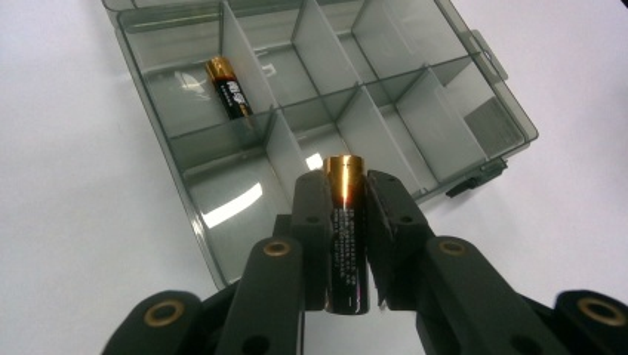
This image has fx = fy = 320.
Give an estimate of the distance between the open organiser box seen at x=184, y=200 and pixel x=114, y=326.
a. 6.5 centimeters b. 9.6 centimeters
Answer: a
How far is pixel x=114, y=326 from where the picture was taken?
a. 13.5 centimeters b. 7.1 centimeters c. 49.1 centimeters d. 25.8 centimeters
Answer: a
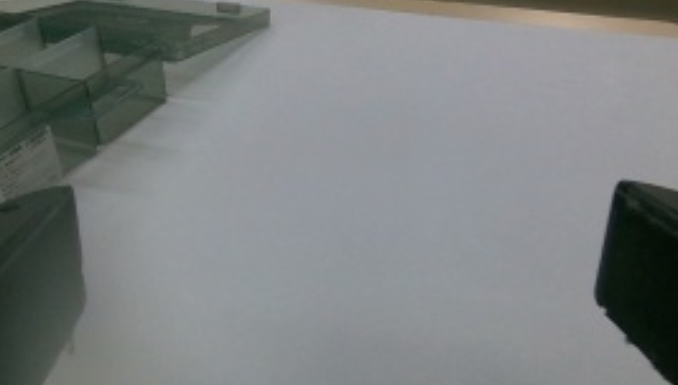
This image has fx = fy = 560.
Give an estimate of the distance between pixel x=75, y=21 and pixel x=302, y=161.
a. 9.3 centimeters b. 17.3 centimeters
Answer: b
How far is the small white label seen at x=24, y=169 from where the picture was taken?
a. 49.8 centimeters b. 23.1 centimeters
Answer: b
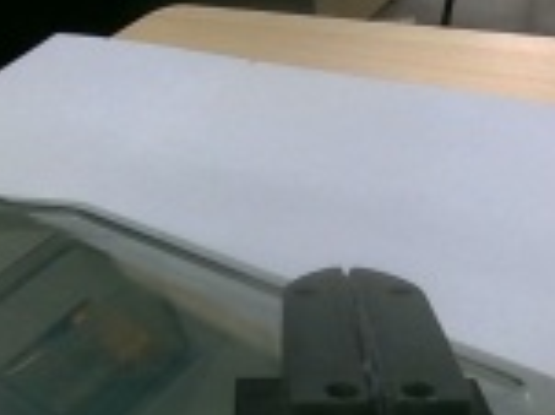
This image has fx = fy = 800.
Give an estimate of the distance between pixel x=49, y=137 and pixel x=498, y=347.
a. 29.3 centimeters b. 85.2 centimeters c. 145.4 centimeters d. 50.0 centimeters
Answer: a
How far is pixel x=303, y=196 from where the picture was taken?
a. 147.2 centimeters b. 34.6 centimeters c. 303.7 centimeters d. 71.3 centimeters
Answer: b
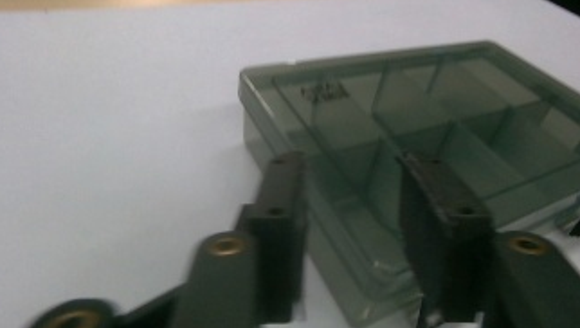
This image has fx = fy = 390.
Give an estimate of the distance between pixel x=47, y=139 and pixel x=328, y=17.
a. 12.3 centimeters b. 5.6 centimeters c. 27.0 centimeters
Answer: c
How far is pixel x=328, y=17 from where the picture was taken?
a. 25.2 centimeters b. 38.2 centimeters c. 58.0 centimeters d. 16.6 centimeters
Answer: b
